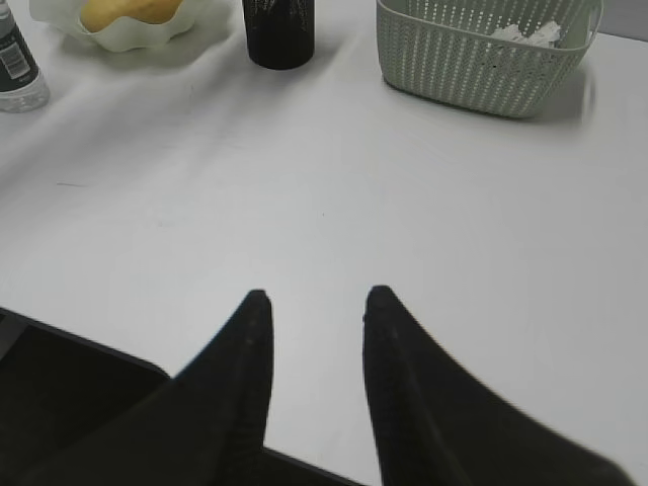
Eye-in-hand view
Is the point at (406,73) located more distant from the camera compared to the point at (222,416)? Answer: yes
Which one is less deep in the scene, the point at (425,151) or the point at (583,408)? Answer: point at (583,408)
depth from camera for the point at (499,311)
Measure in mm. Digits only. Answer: 375
